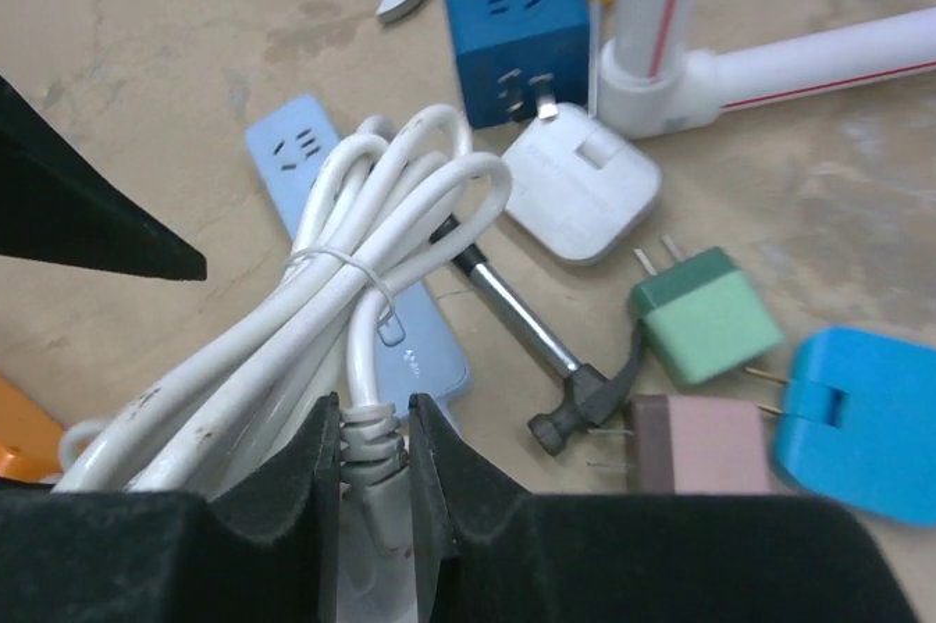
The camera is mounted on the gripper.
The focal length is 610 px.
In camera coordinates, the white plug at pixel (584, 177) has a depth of 26.4 cm.
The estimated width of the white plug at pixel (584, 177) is 6.5 cm.
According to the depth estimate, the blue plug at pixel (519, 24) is 25.4 cm from the camera.
